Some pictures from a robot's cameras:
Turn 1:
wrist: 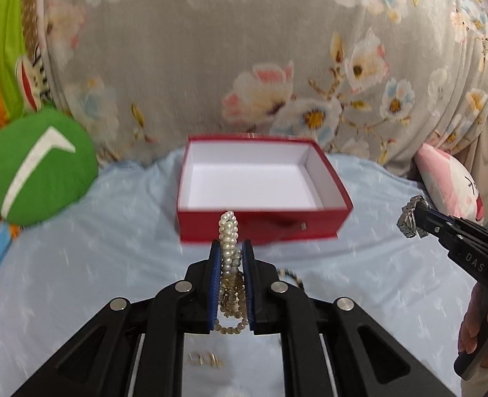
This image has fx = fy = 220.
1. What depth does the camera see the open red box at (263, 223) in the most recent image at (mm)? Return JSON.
{"result_mm": 369}
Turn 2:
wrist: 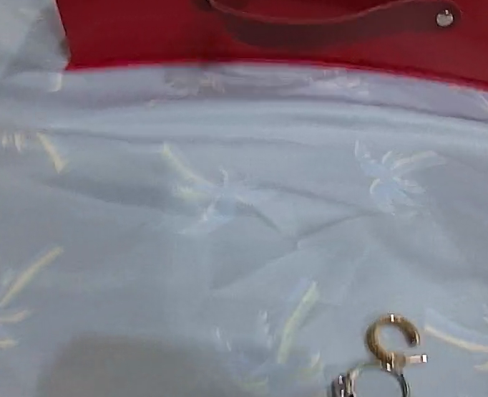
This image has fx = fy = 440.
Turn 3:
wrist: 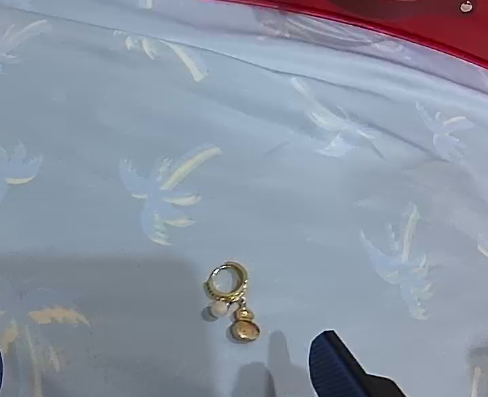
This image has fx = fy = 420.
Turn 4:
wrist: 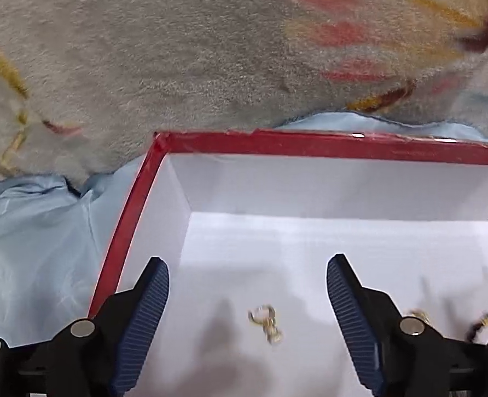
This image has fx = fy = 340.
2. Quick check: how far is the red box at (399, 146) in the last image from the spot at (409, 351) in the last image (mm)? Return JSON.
{"result_mm": 144}
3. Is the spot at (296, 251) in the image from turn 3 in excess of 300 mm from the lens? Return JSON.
{"result": false}
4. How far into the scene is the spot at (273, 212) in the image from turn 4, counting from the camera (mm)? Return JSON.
{"result_mm": 254}
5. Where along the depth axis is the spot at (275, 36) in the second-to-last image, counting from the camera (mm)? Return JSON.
{"result_mm": 245}
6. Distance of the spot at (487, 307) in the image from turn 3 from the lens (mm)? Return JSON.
{"result_mm": 169}
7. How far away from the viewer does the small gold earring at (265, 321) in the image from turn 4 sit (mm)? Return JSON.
{"result_mm": 216}
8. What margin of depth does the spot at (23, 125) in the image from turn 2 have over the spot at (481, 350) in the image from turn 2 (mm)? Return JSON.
{"result_mm": 83}
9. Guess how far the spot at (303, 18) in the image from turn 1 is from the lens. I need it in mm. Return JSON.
{"result_mm": 340}
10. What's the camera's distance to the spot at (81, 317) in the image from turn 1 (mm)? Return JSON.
{"result_mm": 223}
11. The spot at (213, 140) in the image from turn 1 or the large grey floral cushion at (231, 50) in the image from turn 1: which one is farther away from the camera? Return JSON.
{"result": "spot at (213, 140) in the image from turn 1"}
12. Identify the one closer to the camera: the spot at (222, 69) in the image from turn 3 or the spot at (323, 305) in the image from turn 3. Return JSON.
{"result": "spot at (323, 305) in the image from turn 3"}
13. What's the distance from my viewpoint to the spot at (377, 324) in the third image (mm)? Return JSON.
{"result_mm": 153}
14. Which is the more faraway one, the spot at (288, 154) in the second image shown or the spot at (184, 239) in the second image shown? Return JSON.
{"result": "spot at (288, 154) in the second image shown"}
